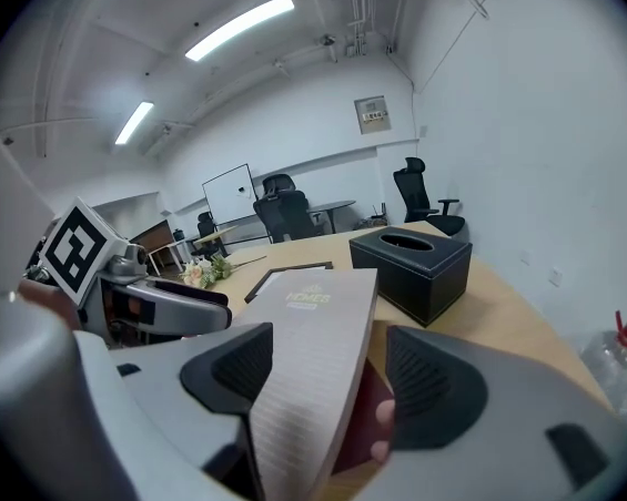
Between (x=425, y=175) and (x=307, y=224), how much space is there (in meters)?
2.054

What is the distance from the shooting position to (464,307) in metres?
0.204

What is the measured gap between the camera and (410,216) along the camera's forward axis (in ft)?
4.991

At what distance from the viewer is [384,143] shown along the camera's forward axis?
2.053 meters

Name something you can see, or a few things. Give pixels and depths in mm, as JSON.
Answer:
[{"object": "grey cover", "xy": [306, 344], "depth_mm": 148}]

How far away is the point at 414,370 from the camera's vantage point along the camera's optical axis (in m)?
0.063

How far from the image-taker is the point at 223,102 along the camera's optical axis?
230.8 centimetres

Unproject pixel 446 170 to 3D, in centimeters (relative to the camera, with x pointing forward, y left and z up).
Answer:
(149.2, -155.0, 94.9)

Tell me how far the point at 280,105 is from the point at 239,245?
2.771 meters

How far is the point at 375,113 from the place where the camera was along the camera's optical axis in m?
1.907

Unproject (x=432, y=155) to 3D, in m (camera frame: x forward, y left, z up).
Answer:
(1.735, -1.578, 1.284)

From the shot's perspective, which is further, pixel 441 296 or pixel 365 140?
pixel 365 140

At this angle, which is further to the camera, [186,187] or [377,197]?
[186,187]

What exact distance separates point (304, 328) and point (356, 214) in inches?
105.25

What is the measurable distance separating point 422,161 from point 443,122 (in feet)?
1.853

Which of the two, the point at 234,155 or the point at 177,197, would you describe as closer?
the point at 234,155

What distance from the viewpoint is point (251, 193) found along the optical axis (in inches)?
107.63

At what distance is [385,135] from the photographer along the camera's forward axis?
200.1cm
